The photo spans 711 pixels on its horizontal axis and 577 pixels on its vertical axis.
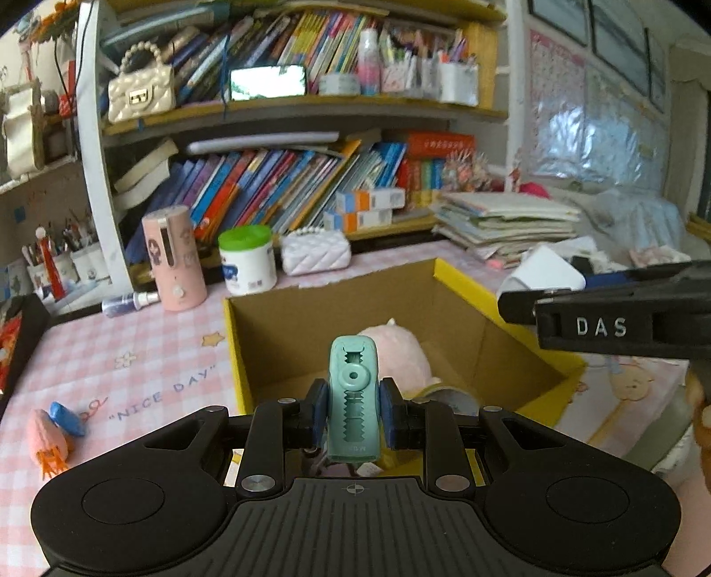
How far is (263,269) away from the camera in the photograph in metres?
0.530

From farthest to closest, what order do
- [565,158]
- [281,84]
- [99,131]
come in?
[565,158] > [281,84] > [99,131]

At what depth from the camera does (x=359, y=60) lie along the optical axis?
0.559m

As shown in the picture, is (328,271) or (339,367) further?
(328,271)

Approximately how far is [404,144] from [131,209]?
62.9cm

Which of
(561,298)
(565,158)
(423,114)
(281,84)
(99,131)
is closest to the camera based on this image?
(561,298)

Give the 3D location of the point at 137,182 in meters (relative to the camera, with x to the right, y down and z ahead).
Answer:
(-0.407, -0.231, 0.487)

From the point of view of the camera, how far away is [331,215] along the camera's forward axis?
689 mm

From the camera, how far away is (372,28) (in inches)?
21.27

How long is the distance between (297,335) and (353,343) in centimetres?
20.9

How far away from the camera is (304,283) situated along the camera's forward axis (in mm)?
581

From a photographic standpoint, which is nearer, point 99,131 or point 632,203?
point 99,131

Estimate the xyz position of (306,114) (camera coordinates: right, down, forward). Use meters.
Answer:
(-0.110, -0.416, 0.630)

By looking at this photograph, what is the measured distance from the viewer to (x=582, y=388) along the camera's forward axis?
338 millimetres

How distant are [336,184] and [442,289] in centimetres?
43.0

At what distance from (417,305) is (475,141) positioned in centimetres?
71.3

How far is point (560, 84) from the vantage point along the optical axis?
1044 millimetres

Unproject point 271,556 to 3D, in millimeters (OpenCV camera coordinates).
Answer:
(-14, 40, 41)

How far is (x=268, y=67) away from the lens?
50.4 cm

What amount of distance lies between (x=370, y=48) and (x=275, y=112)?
245 millimetres

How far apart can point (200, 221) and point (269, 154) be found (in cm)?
19.4

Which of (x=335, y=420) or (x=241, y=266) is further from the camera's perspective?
(x=241, y=266)

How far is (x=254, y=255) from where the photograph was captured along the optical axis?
0.511 metres
